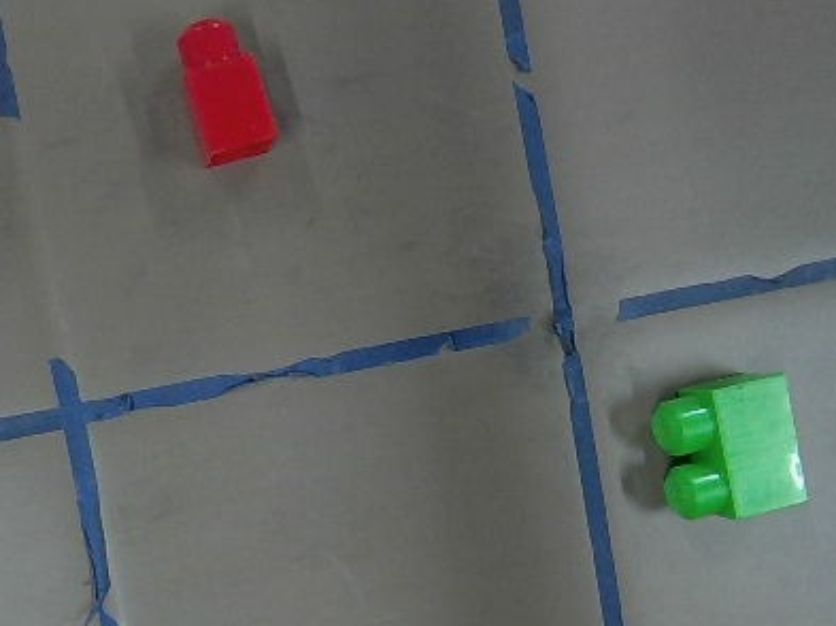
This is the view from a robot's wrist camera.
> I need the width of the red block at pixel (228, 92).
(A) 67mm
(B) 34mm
B
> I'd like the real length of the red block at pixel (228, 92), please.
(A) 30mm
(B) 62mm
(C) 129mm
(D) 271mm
B
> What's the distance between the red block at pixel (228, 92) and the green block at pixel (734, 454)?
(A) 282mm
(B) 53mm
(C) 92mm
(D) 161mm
A
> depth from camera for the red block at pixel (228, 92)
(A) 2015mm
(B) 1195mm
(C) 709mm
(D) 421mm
D
